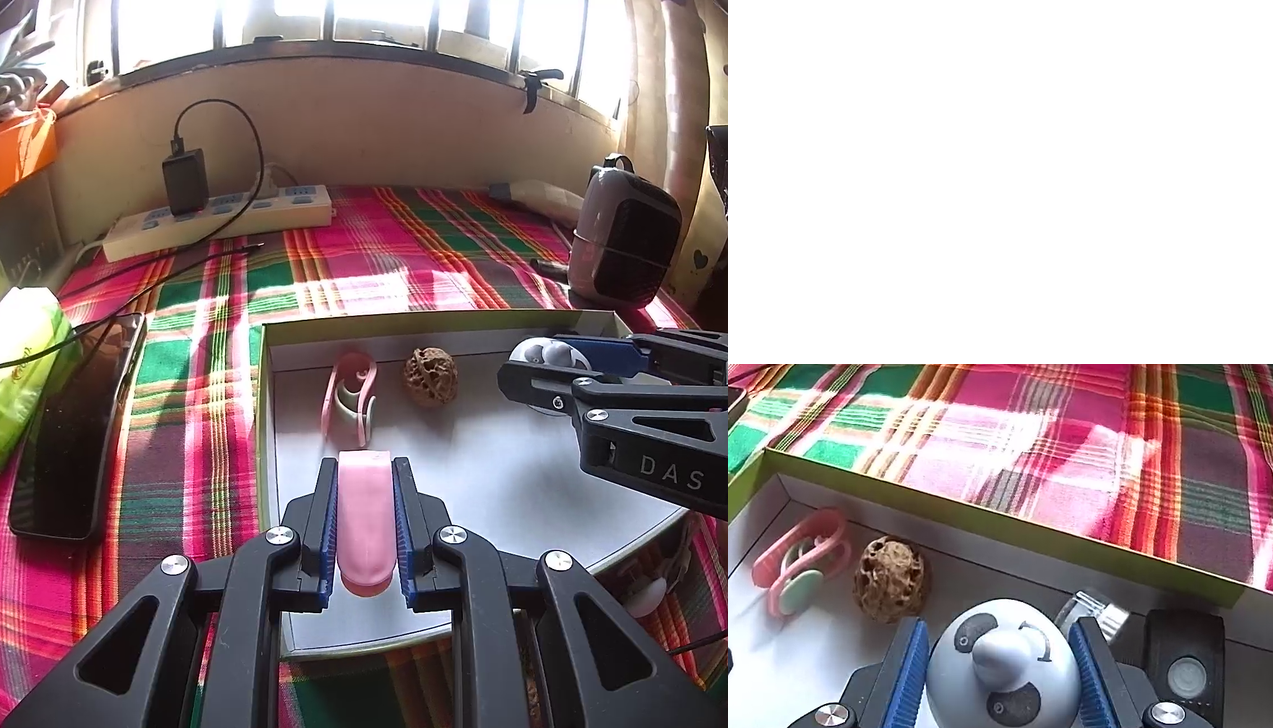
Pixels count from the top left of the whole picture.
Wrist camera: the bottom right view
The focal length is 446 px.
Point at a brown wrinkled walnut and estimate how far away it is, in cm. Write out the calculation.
Location: (893, 580)
Opposite edges: (882, 622), (899, 541)
Size in the image = √((899 - 882)² + (622 - 541)²) = 83 px
True size ≈ 2.9 cm
Depth = focal length × true size / size in the image = 446 × 2.9 / 83 = 15.6 cm
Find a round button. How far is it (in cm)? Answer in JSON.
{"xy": [1187, 672], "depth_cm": 11.9}
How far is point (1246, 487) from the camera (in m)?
0.193
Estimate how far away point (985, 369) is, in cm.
26.2
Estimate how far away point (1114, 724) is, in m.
0.076
